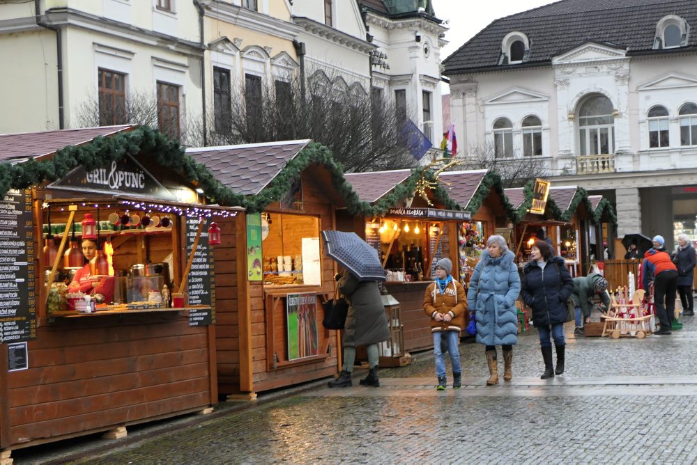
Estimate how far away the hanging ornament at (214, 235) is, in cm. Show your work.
Opposite edges: (213, 221), (214, 245)
True size ≈ 27.7 cm
Apparent size = √((214 − 213)² + (245 − 221)²) = 24 px
Focal length ≈ 1110 px
Distance from the camera = focal length × true size ÷ apparent size = 1110 × 27.7 ÷ 24 = 1281.1 cm
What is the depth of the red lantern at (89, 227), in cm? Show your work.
Opposite edges: (88, 212), (90, 239)
True size ≈ 27.3 cm
Apparent size = √((90 − 88)² + (239 − 212)²) = 27 px
Distance from the camera = focal length × true size ÷ apparent size = 1110 × 27.3 ÷ 27 = 1122.3 cm
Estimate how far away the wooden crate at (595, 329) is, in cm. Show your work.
Opposite edges: (584, 329), (603, 329)
True size ≈ 36.3 cm
Apparent size = 603 − 584 = 19 px
Distance from the camera = focal length × true size ÷ apparent size = 1110 × 36.3 ÷ 19 = 2120.7 cm
